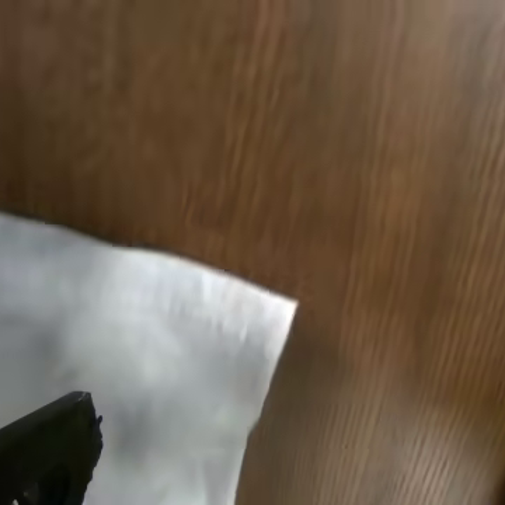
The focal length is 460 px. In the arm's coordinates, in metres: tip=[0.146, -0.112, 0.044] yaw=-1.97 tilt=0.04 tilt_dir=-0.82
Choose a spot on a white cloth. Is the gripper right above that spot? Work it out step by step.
White cloth: pixel (23, 313)
Spot straight below the gripper: (308, 292)
Gap right in the picture ≈ -0.095 m
Gap up in the picture ≈ -0.007 m
Picture right, in the arm's axes = (cos(yaw), sin(yaw)) = (cos(-1.97), sin(-1.97)) = (-0.389, -0.921)
Picture up, in the arm's axes = (-sin(yaw), cos(yaw)) = (0.921, -0.389)
Move = gap right × picture right + gap up × picture up = -0.095 × (-0.389, -0.921) + (-0.007) × (0.921, -0.389) = (0.031, 0.090) m
Goal = tip + move = (0.146, -0.112) + (0.031, 0.090) = (0.177, -0.022) m
Length of the move = √(0.031² + 0.090²) = 0.095 m
Lined up (within 0.02 m)? 0.095 ≥ 0.02, so no
